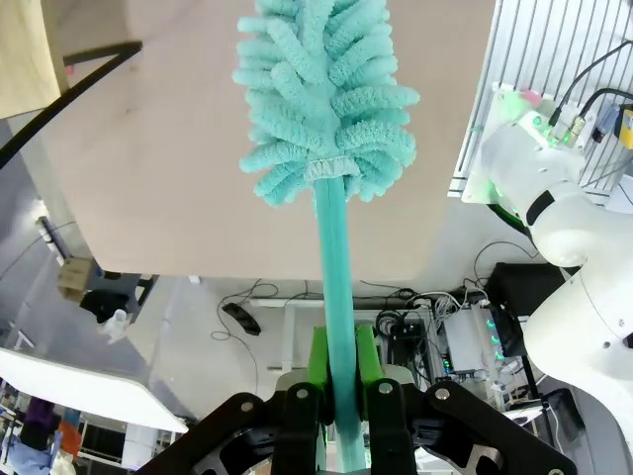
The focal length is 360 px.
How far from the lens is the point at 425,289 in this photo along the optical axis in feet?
6.840

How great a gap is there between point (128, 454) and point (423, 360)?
165.00 inches

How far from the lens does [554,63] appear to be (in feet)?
1.509

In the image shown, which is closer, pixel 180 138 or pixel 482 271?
pixel 180 138

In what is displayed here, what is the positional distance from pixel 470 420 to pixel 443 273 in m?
2.013

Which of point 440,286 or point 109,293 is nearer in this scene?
point 109,293

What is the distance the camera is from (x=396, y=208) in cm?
51.2

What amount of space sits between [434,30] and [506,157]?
29.1 centimetres

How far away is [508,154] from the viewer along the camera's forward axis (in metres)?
0.530

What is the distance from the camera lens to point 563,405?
1800mm

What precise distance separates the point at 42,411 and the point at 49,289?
2.391m

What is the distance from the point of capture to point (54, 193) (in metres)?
1.522

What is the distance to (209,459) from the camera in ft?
0.264

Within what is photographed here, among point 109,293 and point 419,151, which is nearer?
point 419,151

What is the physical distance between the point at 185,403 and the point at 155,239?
3932 millimetres

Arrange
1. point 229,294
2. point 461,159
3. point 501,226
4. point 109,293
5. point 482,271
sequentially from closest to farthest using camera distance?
point 461,159 < point 109,293 < point 501,226 < point 482,271 < point 229,294

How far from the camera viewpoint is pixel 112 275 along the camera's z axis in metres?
1.572

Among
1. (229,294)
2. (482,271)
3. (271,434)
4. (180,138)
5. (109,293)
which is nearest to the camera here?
(271,434)

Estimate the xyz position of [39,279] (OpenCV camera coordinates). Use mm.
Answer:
(-2015, 254, 1985)

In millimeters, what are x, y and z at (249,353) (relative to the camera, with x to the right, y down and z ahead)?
(-569, 865, 2706)

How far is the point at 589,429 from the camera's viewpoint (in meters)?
2.476

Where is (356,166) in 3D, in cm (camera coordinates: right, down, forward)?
(1.1, -2.4, 11.2)

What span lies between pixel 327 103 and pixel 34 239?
246.7cm
